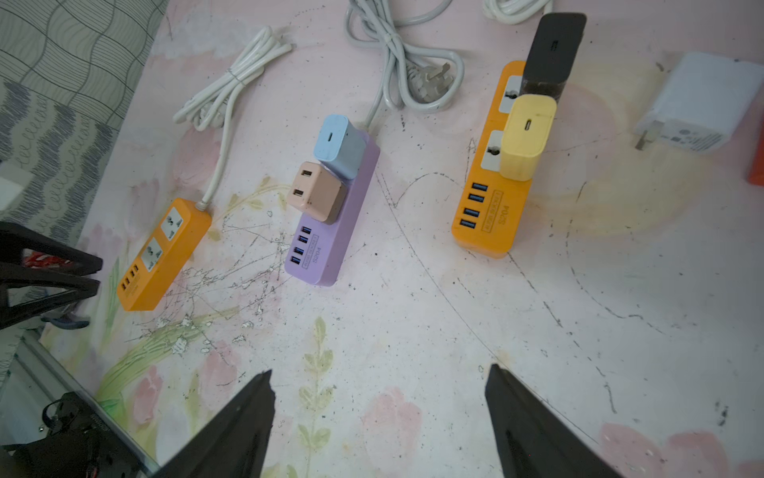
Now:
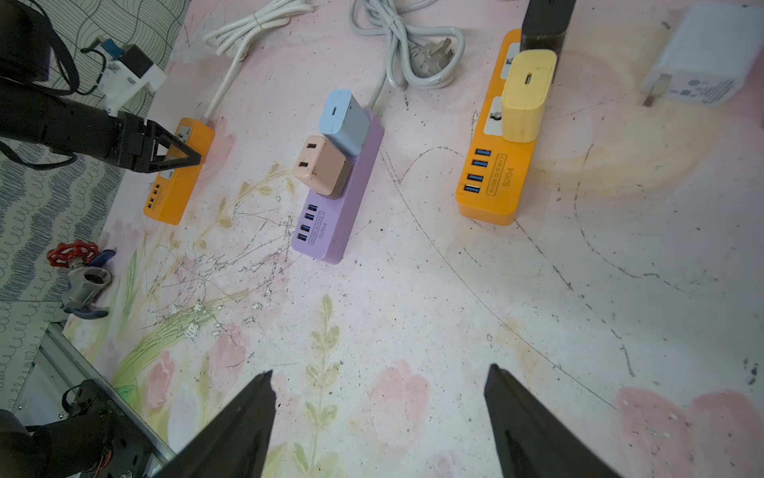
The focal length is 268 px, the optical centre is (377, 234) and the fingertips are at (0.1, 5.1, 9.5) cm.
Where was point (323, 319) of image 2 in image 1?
[316, 342]
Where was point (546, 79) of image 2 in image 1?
[545, 127]
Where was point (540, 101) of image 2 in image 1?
[539, 150]
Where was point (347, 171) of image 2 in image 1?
[342, 196]
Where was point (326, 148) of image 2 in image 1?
[322, 176]
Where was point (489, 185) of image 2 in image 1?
[484, 222]
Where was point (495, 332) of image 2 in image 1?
[486, 364]
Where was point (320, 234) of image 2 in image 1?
[314, 258]
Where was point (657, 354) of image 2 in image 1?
[637, 393]
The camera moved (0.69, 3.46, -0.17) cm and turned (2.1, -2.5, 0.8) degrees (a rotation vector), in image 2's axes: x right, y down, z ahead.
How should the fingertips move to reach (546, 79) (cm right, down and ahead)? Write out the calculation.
In image 1: (545, 127)
Lens distortion: small
Corrected for the turn = (545, 127) rotated by (-2.1, 2.5, -0.8) degrees = (558, 133)
Disparity in y = 133 - 79 = 54 px
Pixels from centre = 133 - 234 = -101 px
Depth = (focal length * move down - pixels from centre * move ahead) / disparity = (268 * 3.46 - (-101) * (-0.17)) / 54 = (927.28 - 17.17) / 54 = 910.11 / 54 = 16.9 cm
Right of the camera ~ 10.6 cm
Down from the camera ~ -9.1 cm
From the fingertips = (right, down, depth) - fingertips = (10.6, -9.1, 16.9) - (0.1, 5.1, 9.5) = (10.5, -14.2, 7.4) cm
Is that point where the fingertips would close? no
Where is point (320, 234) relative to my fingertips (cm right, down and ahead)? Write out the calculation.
In image 1: (314, 258)
Lens distortion: small
Corrected for the turn = (314, 258) rotated by (-2.1, 2.5, -0.8) degrees = (326, 268)
Disparity in y = 268 - 234 = 34 px
Pixels from centre = 268 - 234 = 34 px
Depth = (focal length * move down - pixels from centre * move ahead) / disparity = (268 * 3.46 - 34 * (-0.17)) / 34 = (927.28 - (-5.78)) / 34 = 933.06 / 34 = 27.4 cm
Right of the camera = (x - centre x) * depth / focal length = (320 - 377) * 27.4 / 268 = -5.8 cm
Down from the camera = (y - centre y) * depth / focal length = (234 - 234) * 27.4 / 268 = 0.0 cm
From the fingertips = (right, down, depth) - fingertips = (-5.8, 0.0, 27.4) - (0.1, 5.1, 9.5) = (-5.9, -5.1, 17.9) cm
Is that point where the fingertips would close? no
